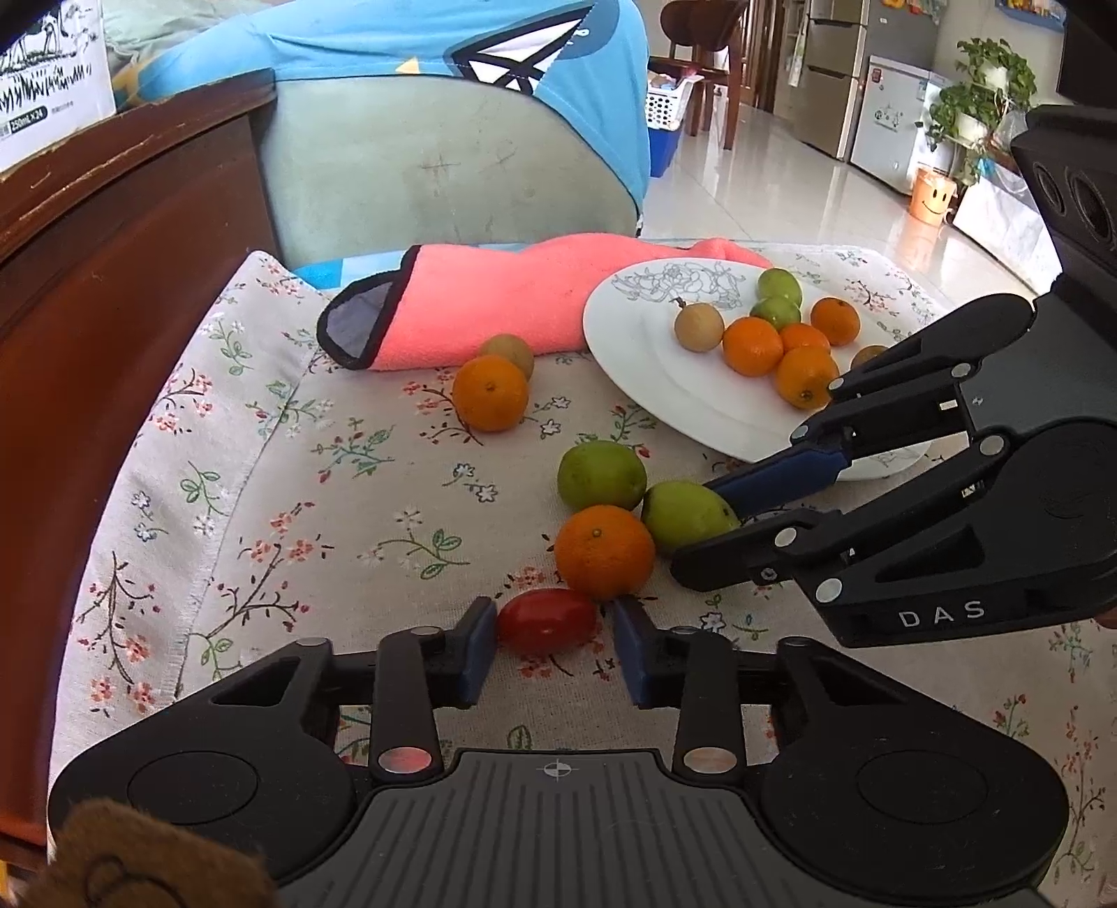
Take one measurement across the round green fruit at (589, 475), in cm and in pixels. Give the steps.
Real span ≈ 3.3 cm
Edge pixels: (556, 476), (646, 474)
Span in the image = √((646 - 556)² + (476 - 474)²) = 90 px
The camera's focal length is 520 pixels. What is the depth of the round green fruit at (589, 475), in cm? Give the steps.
Distance from the camera = focal length · real span / span in the image = 520 · 3.3 / 90 = 19.1 cm
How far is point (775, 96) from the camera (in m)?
3.041
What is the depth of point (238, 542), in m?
0.191
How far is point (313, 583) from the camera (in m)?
0.178
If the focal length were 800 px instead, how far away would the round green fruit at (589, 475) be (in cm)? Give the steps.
Distance from the camera = focal length · real span / span in the image = 800 · 3.3 / 90 = 29.3 cm
